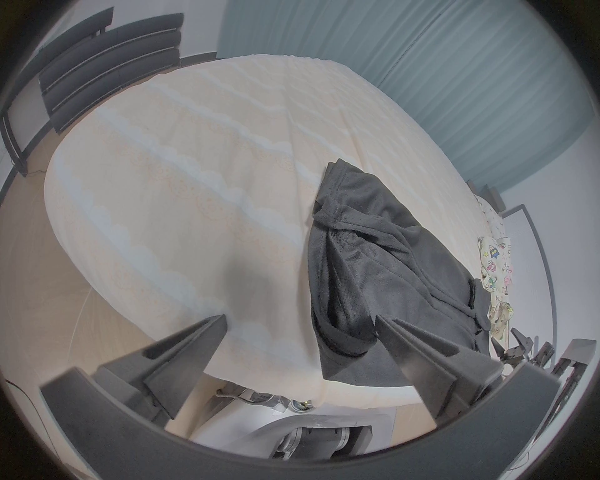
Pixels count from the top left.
Looking at this photo, is the spot at pixel 316,206 farther from the camera than the spot at pixel 151,213? (yes/no) yes
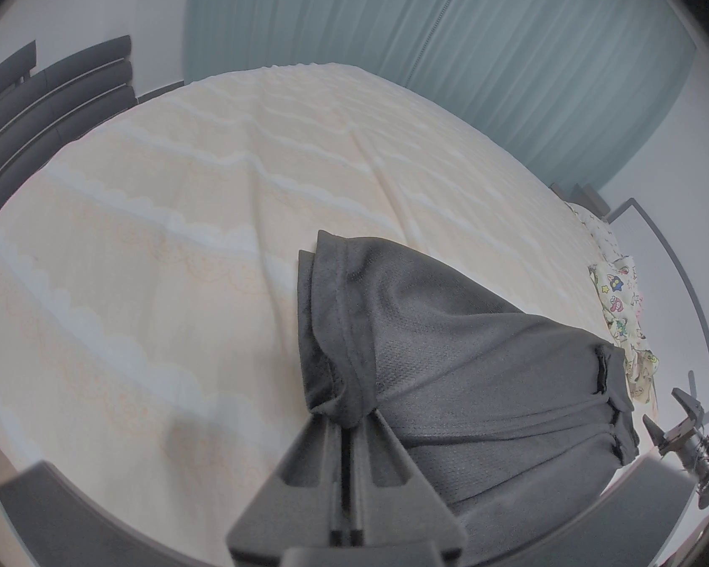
Looking at this photo, is the spot at pixel 272,327 farther from the camera than the spot at pixel 235,178? (yes/no) no
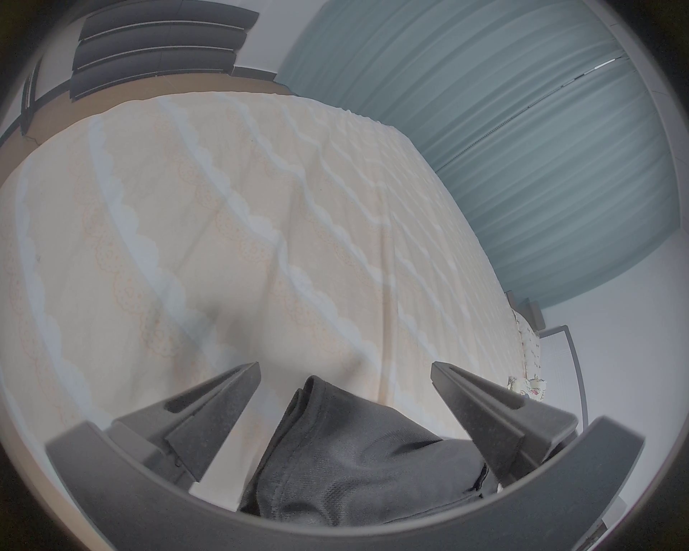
Looking at this photo, is the spot at pixel 359,338 farther from the camera than the spot at pixel 407,202? (yes/no) no
